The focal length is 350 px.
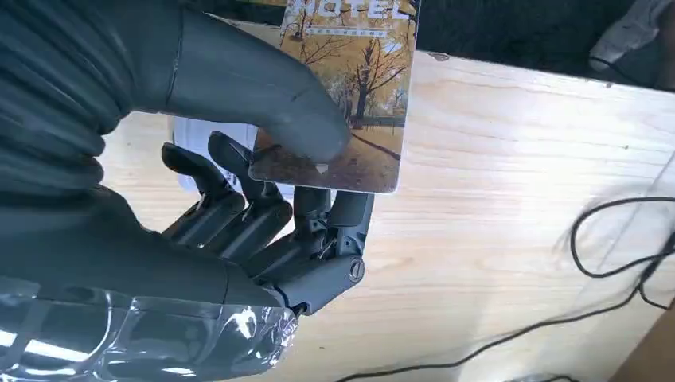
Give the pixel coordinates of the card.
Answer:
(346, 95)

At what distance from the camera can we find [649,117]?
29.0 cm

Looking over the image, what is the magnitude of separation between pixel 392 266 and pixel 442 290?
0.259 feet

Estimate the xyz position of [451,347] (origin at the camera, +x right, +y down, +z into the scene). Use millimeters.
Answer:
(138, 187, 416)

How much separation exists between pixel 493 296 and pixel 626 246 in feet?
0.537

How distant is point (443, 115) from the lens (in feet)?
0.799

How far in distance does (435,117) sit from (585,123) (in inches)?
5.39

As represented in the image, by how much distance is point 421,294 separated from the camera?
13.79 inches

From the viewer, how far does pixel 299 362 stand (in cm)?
36.3

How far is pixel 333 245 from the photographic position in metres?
0.127

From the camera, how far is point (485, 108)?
0.249 m

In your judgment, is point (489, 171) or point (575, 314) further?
point (575, 314)

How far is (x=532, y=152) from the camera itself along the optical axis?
281mm

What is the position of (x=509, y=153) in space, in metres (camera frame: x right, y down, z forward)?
(0.138, -0.033, 0.276)

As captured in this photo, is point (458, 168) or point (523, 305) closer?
point (458, 168)

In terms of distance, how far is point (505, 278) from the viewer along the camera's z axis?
0.367 meters

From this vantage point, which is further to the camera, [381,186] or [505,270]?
[505,270]

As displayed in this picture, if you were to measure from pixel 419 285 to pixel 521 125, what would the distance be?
0.571 feet
